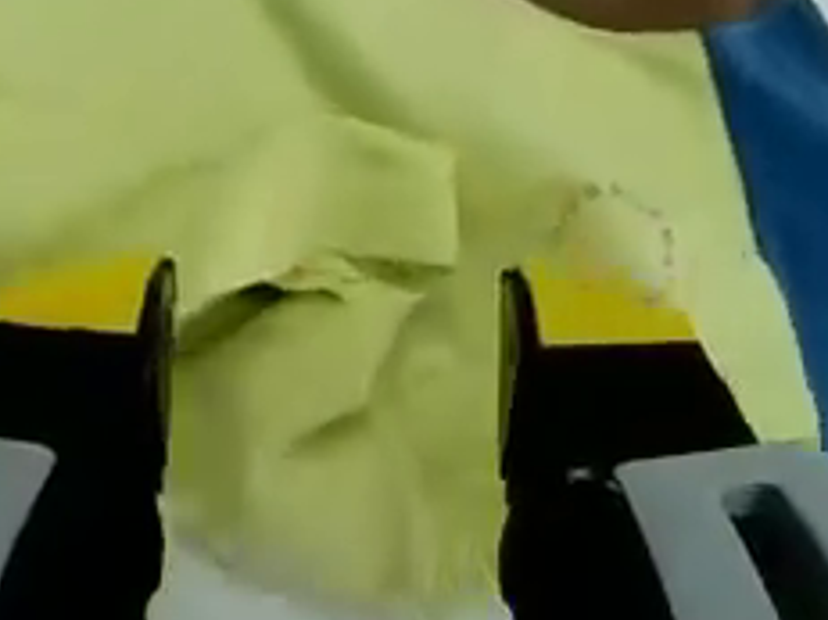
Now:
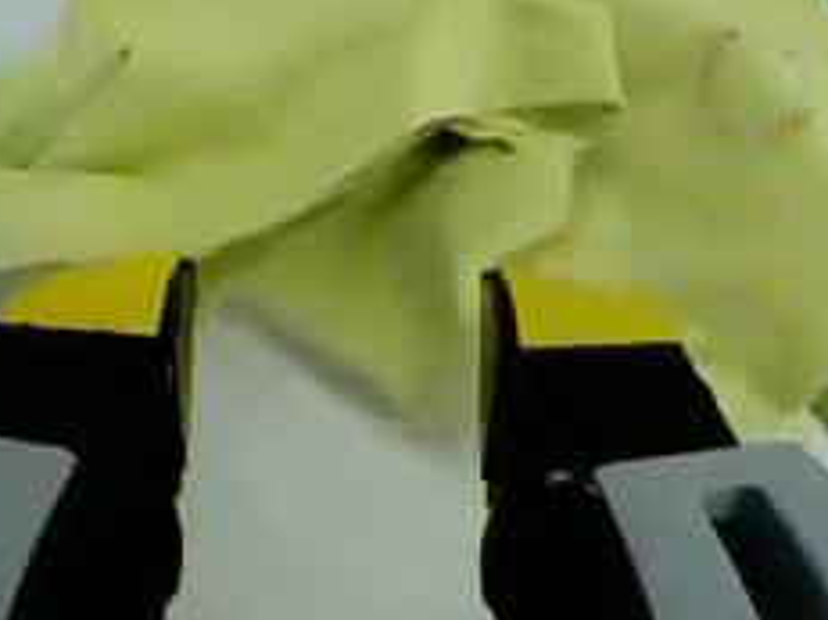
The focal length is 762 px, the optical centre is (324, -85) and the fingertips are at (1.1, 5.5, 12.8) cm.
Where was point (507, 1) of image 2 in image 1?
[346, 141]
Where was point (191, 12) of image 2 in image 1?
[40, 111]
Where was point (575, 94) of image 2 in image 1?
[407, 251]
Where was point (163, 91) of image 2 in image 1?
out of view
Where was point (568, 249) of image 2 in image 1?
[380, 420]
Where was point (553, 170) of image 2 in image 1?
[377, 330]
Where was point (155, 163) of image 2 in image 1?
out of view
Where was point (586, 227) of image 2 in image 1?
[409, 393]
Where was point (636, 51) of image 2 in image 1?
[486, 198]
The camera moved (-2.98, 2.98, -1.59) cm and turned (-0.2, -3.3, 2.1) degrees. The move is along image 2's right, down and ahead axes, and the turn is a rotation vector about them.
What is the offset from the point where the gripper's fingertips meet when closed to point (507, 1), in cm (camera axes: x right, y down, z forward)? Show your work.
In image 1: (346, 141)
Lens distortion: small
With the camera's turn undone = (346, 141) rotated by (0.2, 3.3, -2.1) degrees = (398, 137)
Parallax in y = 137 − 1 = 136 px
Pixels from centre = 137 − (-85) = 222 px
Depth = (focal length × move down − pixels from centre × move ahead) ÷ parallax = (762 × 2.98 − 222 × (-1.59)) ÷ 136 = (2270.76 − (-352.98)) ÷ 136 = 2623.74 ÷ 136 = 19.3 cm
Right of the camera = (x − centre x) × depth ÷ focal length = (507 − 324) × 19.3 ÷ 762 = 4.6 cm
Down from the camera = (y − centre y) × depth ÷ focal length = (1 − (-85)) × 19.3 ÷ 762 = 2.2 cm
From the fingertips = (right, down, depth) − fingertips = (4.6, 2.2, 19.3) − (1.1, 5.5, 12.8) = (3.5, -3.3, 6.5) cm
Between the fingers? no
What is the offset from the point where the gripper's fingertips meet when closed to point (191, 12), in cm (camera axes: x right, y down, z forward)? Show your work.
In image 1: (40, 111)
Lens distortion: too large to triangulate
Depth by eye ≈ 23.2 cm
Right of the camera = (x − centre x) × depth ÷ focal length = (191 − 324) × 23.2 ÷ 762 = -4.0 cm
Down from the camera = (y − centre y) × depth ÷ focal length = (12 − (-85)) × 23.2 ÷ 762 = 3.0 cm
From the fingertips = (right, down, depth) − fingertips = (-4.0, 3.0, 23.2) − (1.1, 5.5, 12.8) = (-5.1, -2.5, 10.4) cm
Between the fingers? no
